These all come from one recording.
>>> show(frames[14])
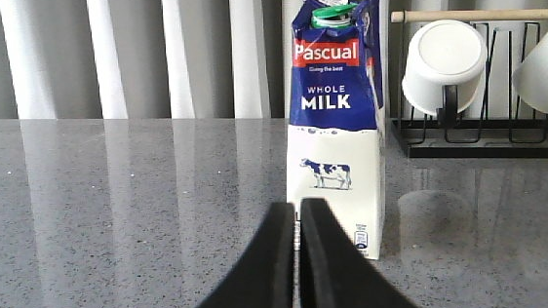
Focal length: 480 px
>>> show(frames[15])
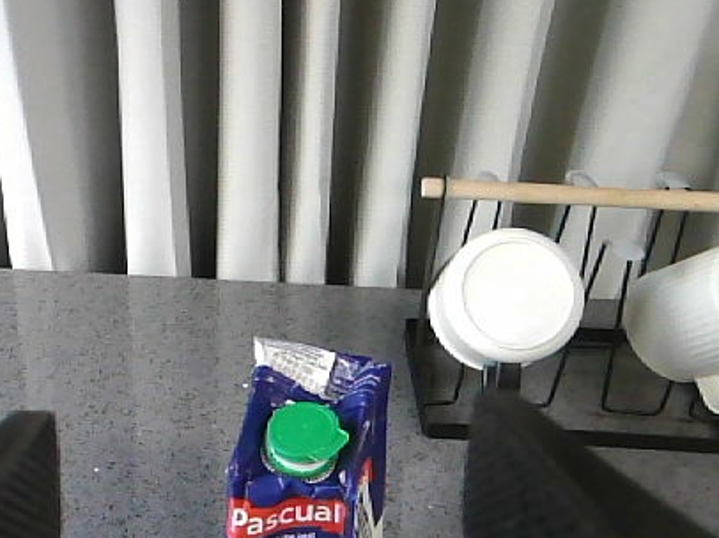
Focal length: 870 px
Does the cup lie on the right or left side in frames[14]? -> Right
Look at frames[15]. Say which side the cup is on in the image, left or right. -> Right
